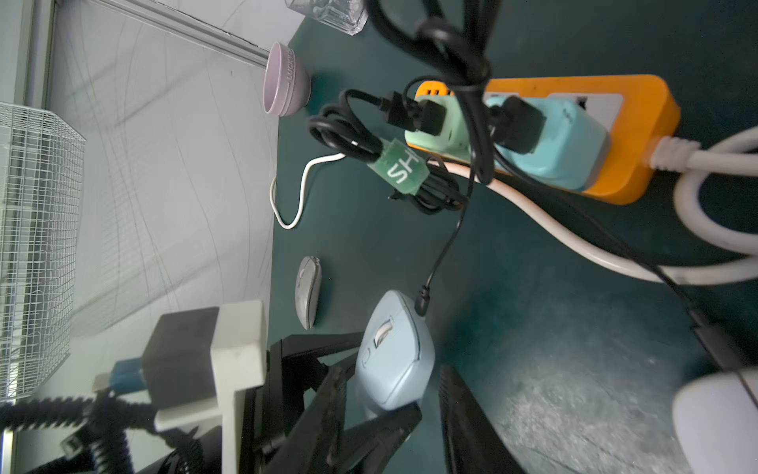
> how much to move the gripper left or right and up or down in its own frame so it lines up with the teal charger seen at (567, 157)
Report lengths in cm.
right 6.8, up 6.6
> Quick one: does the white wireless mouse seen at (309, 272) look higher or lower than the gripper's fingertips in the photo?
higher
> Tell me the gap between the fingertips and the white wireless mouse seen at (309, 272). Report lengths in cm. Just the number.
33.9
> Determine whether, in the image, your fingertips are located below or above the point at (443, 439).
above
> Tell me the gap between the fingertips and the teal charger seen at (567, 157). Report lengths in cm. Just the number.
10.3
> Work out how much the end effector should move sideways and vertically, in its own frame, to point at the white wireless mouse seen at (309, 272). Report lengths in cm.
left 12.2, down 14.8
